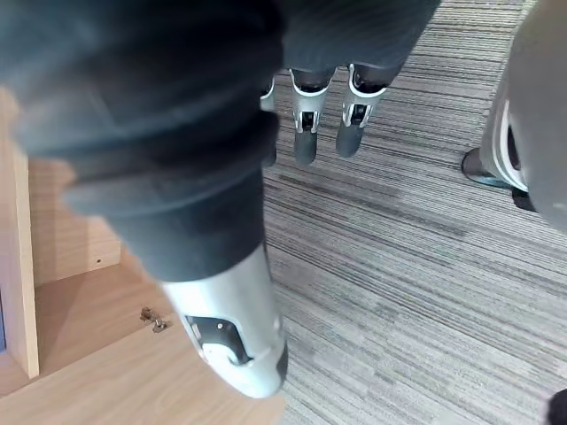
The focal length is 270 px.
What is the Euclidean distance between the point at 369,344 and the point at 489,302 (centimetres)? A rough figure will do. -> It's about 26 cm.
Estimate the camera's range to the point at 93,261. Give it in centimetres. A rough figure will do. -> It's roughly 89 cm from the lens.
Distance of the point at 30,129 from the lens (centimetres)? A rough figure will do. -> It's 4 cm away.
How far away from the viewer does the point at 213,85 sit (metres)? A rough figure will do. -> 0.04 m from the camera.
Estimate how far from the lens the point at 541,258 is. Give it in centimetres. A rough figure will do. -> Roughly 44 cm.
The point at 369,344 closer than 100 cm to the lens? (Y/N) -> Y
